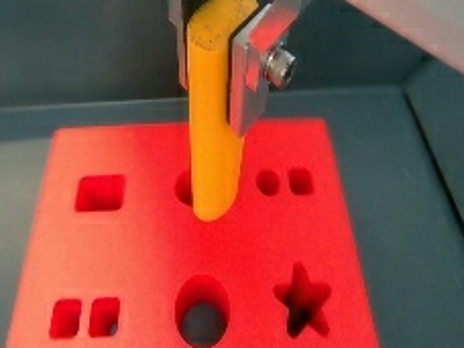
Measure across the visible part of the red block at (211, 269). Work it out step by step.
True size ≈ 22.6 cm
Edge pixels: (25, 269), (359, 269)
Apparent size = 359 - 25 = 334 px
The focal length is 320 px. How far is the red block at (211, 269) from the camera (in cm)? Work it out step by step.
Depth = focal length · true size / apparent size = 320 · 22.6 / 334 = 21.7 cm
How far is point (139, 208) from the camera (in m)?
0.23
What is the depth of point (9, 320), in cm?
24.6
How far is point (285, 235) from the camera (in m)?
0.22
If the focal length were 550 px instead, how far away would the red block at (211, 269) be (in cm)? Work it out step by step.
Depth = focal length · true size / apparent size = 550 · 22.6 / 334 = 37.2 cm
